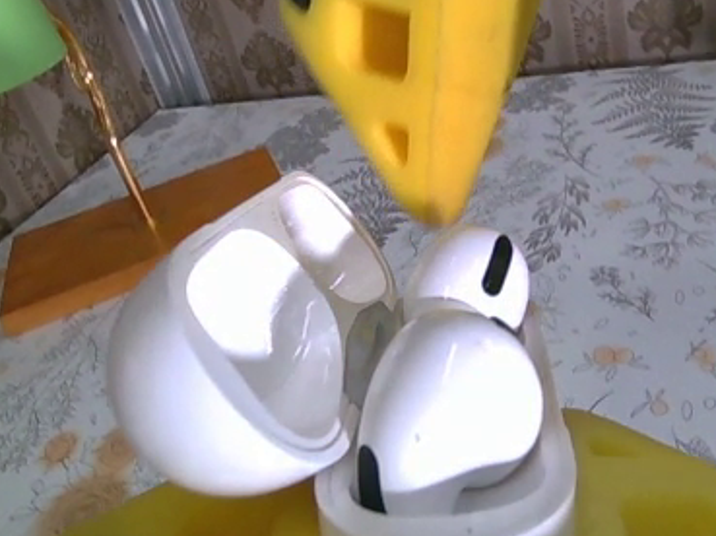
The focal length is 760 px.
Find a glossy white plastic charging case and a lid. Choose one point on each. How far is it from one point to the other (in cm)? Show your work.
Glossy white plastic charging case: pixel (247, 346), depth ≈ 6.6 cm
Lid: pixel (195, 356), depth ≈ 5.3 cm
Difference across the image ≈ 0.2 cm
Depth difference = 6.6 - 5.3 = 1.3 cm
Distance = √(difference across the image² + depth difference²) = √(0.2² + 1.3²) = 1.3 cm
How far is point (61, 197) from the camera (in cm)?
69.2
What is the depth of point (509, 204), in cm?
52.5
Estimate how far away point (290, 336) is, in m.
0.071
